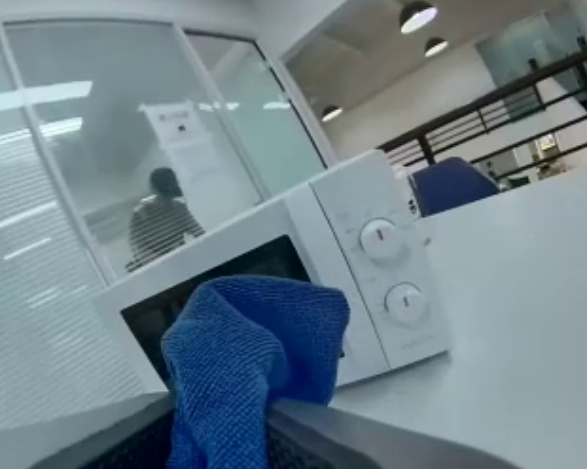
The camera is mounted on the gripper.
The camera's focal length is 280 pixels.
In this image, the surface at x=214, y=131 is behind the surface at x=400, y=335 by roughly 1.19 meters.
The distance between the lens and the cloth at x=241, y=386 is 0.08 meters.
The extra depth of the surface at x=421, y=131 over the surface at x=67, y=93 is 1.38 meters.
The photo places the surface at x=364, y=40 at a depth of 3.52 meters.
Of the surface at x=284, y=25 and the surface at x=339, y=144, the shallower in depth is the surface at x=284, y=25.
